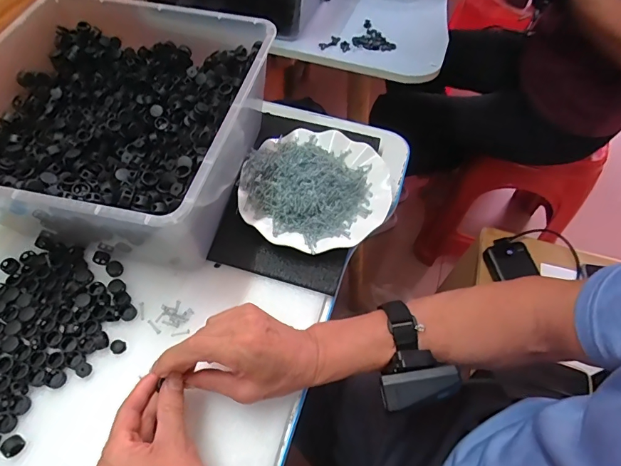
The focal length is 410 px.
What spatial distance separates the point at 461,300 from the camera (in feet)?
1.29

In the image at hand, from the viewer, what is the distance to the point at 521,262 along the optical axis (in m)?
0.69

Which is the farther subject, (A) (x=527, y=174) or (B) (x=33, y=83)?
(A) (x=527, y=174)

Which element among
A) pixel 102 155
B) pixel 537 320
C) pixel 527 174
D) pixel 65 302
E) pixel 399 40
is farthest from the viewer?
pixel 527 174

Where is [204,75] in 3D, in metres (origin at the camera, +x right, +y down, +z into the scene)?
(-0.137, -0.203, 0.529)

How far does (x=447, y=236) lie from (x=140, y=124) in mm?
831

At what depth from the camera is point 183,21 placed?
50.8 centimetres

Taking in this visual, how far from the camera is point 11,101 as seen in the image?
474 millimetres

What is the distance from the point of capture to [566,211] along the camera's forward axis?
3.189 ft

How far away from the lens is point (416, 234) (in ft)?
4.33

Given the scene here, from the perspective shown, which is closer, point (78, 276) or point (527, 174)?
point (78, 276)

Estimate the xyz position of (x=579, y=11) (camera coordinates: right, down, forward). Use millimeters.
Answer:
(388, -320, 590)

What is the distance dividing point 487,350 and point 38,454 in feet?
1.38

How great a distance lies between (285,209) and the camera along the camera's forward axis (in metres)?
0.48

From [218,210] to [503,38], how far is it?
0.77 meters

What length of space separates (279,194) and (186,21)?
0.25 m

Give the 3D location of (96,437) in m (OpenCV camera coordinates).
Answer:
(-0.200, 0.191, 0.382)

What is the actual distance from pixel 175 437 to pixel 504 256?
0.59m

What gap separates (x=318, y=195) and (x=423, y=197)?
81.0cm

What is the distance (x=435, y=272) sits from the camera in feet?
4.09

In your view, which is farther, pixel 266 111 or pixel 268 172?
pixel 266 111

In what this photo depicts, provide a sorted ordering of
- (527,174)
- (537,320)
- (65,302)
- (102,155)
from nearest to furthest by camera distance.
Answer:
(537,320)
(65,302)
(102,155)
(527,174)

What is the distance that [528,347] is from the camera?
0.37 metres
